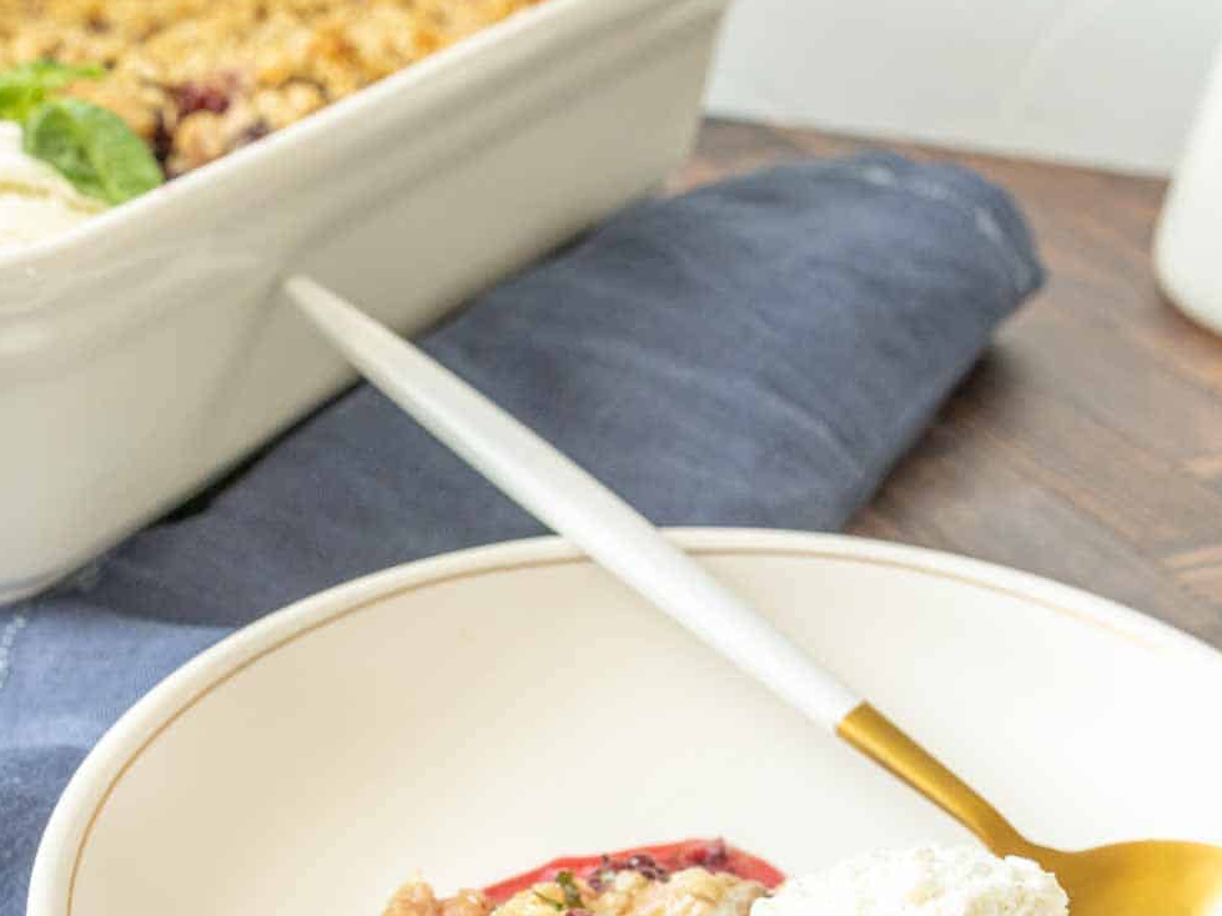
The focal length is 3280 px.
the white spoon handle seen at column 576, row 504–point column 1076, row 533 distance - 153 mm
distance between point column 1203, row 219 and point column 986, row 657 - 239 mm
camera-to-white spoon handle distance - 530 mm
point column 986, row 657 vs point column 1203, row 219 farther - Point column 1203, row 219
closer to camera (point column 1076, row 533 vs point column 194, row 879) - Point column 194, row 879
